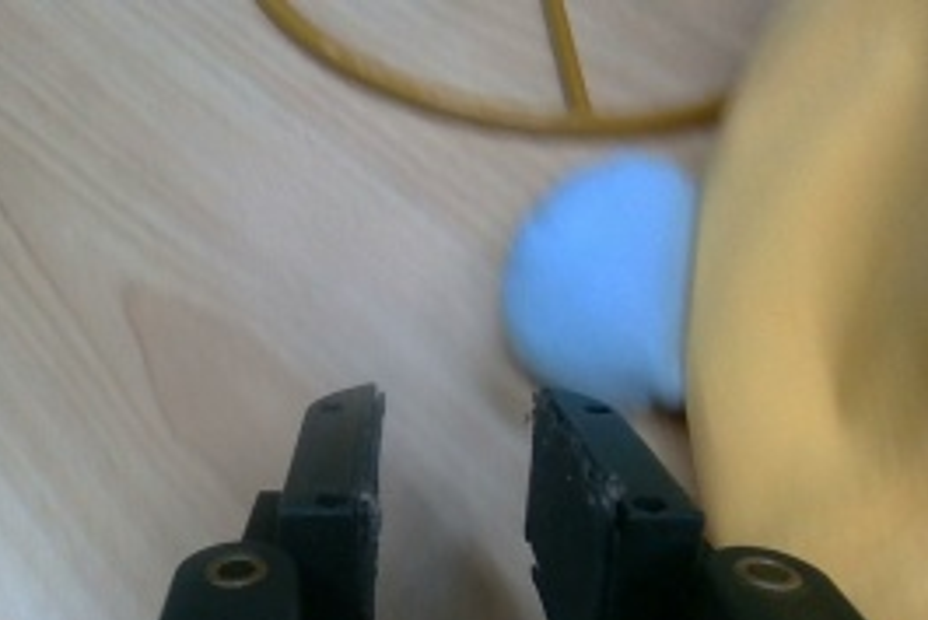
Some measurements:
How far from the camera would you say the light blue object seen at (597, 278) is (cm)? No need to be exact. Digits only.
13
